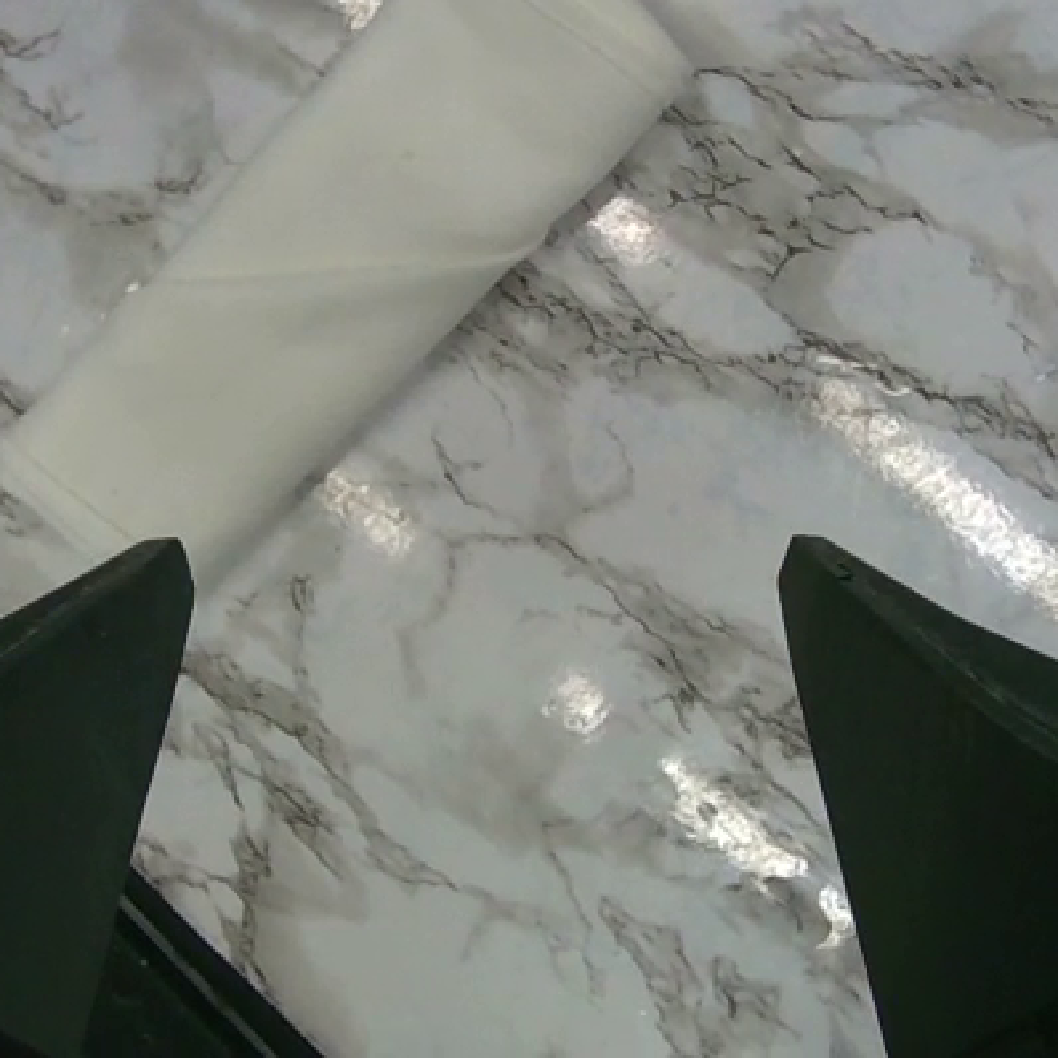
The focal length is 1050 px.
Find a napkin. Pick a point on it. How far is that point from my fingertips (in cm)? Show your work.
Where the fingertips would meet: at (480, 563), depth ≈ 14.9 cm
Napkin: at (511, 67), depth ≈ 31.8 cm
Forward = object depth − fingertip depth = 31.8 − 14.9 = 16.9 cm
Right of the fingertips ≈ 0.3 cm
Down from the fingertips ≈ -12.9 cm
Straight-line distance = √(forward² + right² + down²) = √(16.9² + 0.3² + (-12.9)²) = 21.3 cm
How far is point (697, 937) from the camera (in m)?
0.346
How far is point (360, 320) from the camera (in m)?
0.341
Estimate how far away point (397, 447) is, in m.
0.361
